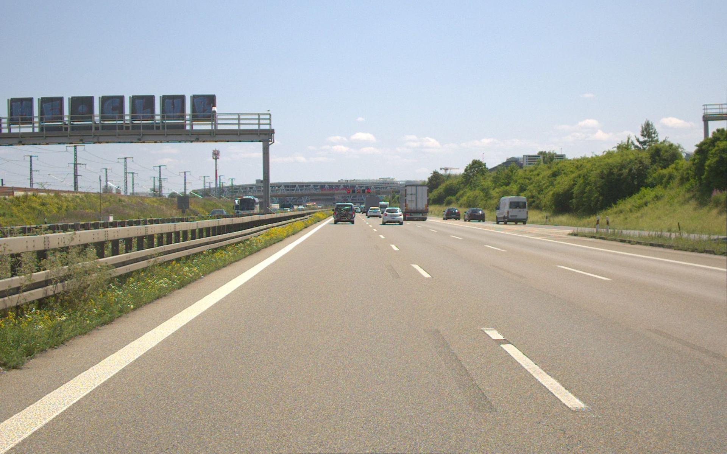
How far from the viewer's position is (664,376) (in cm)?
1170

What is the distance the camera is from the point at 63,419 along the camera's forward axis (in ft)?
30.1

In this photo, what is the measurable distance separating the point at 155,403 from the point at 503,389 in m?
2.89

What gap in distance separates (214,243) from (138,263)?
35.6 feet

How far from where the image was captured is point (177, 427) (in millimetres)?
8870

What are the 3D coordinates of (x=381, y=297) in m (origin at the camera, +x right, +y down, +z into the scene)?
(0.33, 1.23, 21.24)

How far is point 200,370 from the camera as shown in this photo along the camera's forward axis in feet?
39.3

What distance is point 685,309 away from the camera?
1924 centimetres

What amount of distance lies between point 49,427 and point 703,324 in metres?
10.3

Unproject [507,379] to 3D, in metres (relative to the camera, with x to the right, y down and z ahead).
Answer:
(1.28, 1.37, 11.38)

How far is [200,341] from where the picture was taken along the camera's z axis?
1446 centimetres

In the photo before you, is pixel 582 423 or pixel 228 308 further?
pixel 228 308

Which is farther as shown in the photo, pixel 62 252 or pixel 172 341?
pixel 62 252

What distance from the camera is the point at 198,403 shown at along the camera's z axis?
32.6ft

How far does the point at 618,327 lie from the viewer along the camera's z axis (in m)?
16.5

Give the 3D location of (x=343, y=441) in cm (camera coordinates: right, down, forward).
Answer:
(-11, 140, 837)

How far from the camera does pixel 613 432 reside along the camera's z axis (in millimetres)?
8721

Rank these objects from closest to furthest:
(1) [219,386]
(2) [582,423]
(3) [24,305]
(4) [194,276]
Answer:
1. (2) [582,423]
2. (1) [219,386]
3. (3) [24,305]
4. (4) [194,276]

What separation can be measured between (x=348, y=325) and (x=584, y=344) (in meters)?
3.35

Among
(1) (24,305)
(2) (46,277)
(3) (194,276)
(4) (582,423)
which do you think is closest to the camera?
(4) (582,423)

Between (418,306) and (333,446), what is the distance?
37.1 feet

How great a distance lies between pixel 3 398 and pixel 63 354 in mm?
3017
